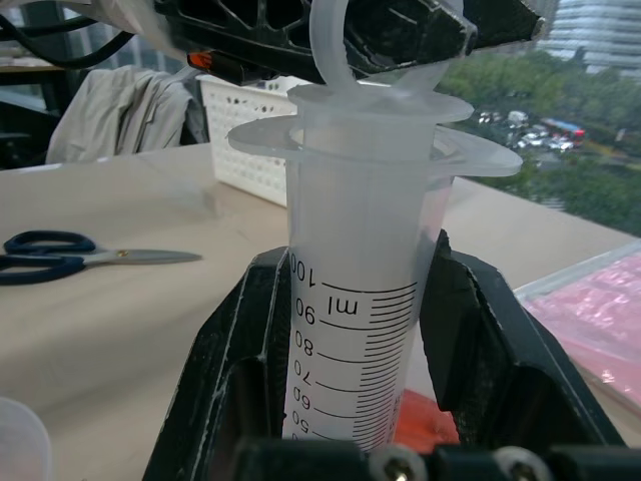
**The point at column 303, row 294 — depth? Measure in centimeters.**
The depth is 8.4 cm.

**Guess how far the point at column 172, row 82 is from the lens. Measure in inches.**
36.3 in, roughly.

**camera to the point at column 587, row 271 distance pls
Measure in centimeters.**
About 31.4 cm.

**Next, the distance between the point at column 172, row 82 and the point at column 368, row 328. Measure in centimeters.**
Straight line: 98.9 cm.

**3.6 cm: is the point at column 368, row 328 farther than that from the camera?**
yes

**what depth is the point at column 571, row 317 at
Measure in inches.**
Its depth is about 10.7 in.

